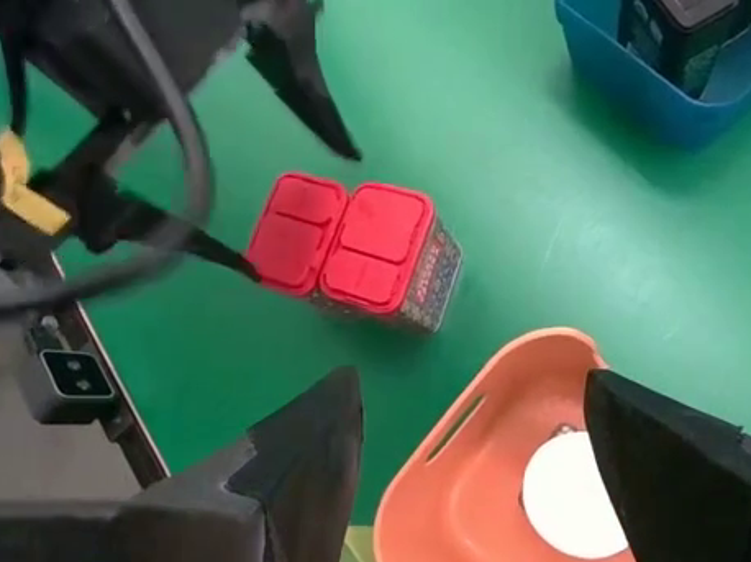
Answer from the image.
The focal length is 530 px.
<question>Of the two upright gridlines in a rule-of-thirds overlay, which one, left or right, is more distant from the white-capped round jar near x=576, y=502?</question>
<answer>left</answer>
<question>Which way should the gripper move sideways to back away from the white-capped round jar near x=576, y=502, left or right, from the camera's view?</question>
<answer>left</answer>
